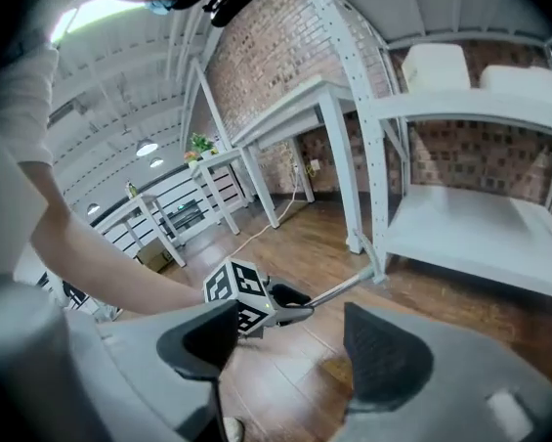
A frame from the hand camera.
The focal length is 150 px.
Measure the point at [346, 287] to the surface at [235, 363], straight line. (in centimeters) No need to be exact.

Straight line: 56 centimeters.

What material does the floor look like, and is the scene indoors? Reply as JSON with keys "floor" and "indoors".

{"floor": "brown wood-look planks", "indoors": true}

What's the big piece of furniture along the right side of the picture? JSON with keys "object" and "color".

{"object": "shelving unit", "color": "white"}

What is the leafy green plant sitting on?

a white table

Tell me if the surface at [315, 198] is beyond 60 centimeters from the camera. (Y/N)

Y

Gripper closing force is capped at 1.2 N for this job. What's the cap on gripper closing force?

The gripper closing force is capped at 1.2 N.

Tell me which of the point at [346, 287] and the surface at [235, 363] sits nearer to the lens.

It's the point at [346, 287].

